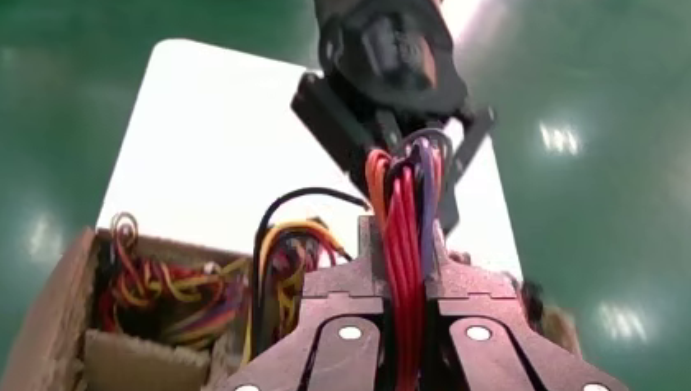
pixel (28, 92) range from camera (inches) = 83.9
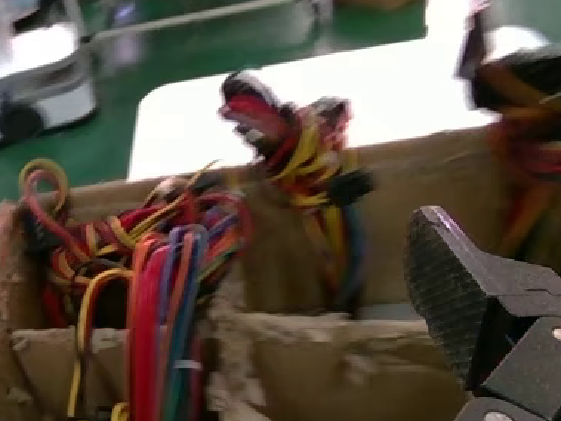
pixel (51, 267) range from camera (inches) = 11.6
